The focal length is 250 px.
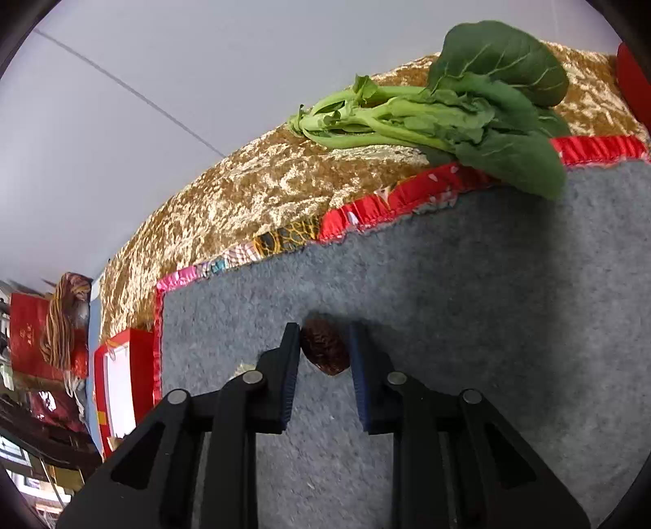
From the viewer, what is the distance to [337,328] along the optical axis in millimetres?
120

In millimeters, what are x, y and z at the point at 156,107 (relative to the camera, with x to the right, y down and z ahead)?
(-160, -158, 165)

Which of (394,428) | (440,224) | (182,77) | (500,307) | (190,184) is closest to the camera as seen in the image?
(394,428)

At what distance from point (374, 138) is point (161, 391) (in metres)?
0.264

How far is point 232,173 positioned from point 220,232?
2.62 inches

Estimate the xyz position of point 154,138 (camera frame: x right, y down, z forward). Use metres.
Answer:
(-0.182, -0.142, 0.199)

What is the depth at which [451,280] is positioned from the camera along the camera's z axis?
100 millimetres

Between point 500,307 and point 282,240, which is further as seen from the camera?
point 282,240

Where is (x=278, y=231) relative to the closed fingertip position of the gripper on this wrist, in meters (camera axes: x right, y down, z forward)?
(-0.028, -0.061, 0.024)

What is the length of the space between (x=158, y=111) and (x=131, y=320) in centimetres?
25.8

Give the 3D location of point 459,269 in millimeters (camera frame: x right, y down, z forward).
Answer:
(61, 0, 99)

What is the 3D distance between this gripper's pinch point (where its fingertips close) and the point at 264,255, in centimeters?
6.4

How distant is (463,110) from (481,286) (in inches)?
3.21

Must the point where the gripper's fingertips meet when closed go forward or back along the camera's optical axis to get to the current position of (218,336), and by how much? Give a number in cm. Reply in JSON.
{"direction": "forward", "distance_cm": 2.8}

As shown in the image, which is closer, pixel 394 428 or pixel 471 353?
pixel 394 428

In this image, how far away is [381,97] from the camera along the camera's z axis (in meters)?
0.129

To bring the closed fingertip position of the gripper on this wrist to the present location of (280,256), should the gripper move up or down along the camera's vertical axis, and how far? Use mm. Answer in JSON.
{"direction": "up", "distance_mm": 45}

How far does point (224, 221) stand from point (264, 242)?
6.2 cm

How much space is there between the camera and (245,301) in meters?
0.153

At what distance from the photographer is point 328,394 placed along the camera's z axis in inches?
4.44

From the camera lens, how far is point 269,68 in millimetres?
156

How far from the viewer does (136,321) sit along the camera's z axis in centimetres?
24.8

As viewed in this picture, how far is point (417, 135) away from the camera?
11.3 centimetres

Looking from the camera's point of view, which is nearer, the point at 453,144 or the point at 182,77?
the point at 453,144

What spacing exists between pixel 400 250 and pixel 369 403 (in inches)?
2.83

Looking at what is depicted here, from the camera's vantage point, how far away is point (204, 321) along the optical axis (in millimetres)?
167

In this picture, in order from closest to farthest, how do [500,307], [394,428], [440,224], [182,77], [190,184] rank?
[394,428], [500,307], [440,224], [182,77], [190,184]
